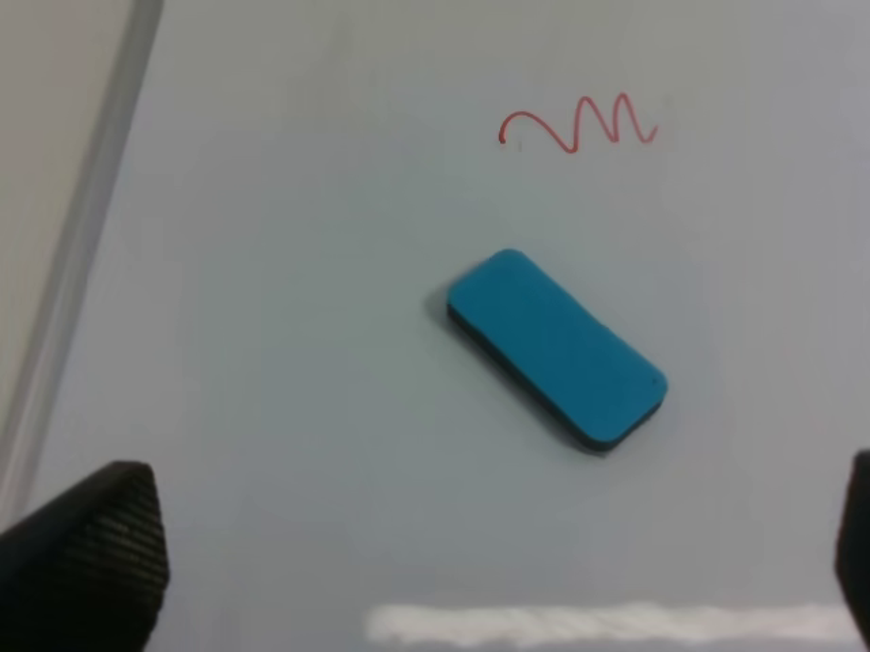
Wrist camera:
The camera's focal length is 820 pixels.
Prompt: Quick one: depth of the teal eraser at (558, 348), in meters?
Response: 0.381 m.

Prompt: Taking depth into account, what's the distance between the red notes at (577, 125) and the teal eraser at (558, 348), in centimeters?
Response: 15.9 cm.

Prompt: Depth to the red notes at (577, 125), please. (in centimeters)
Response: 47.5 cm.

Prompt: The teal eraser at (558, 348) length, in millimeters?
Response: 110 mm.

